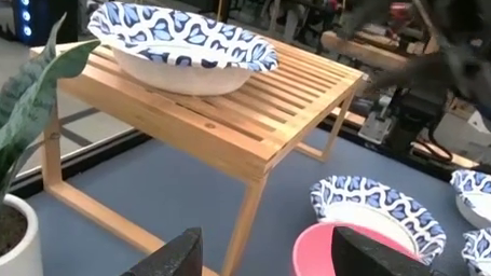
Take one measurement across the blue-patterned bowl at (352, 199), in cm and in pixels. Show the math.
Real size: about 18.7 cm
Opposite edges: (311, 186), (445, 240)
Size in the image = sqrt((445 - 311)^2 + (240 - 186)^2) = 144 px
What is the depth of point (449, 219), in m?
0.574
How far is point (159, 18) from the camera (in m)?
0.383
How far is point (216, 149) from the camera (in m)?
0.271
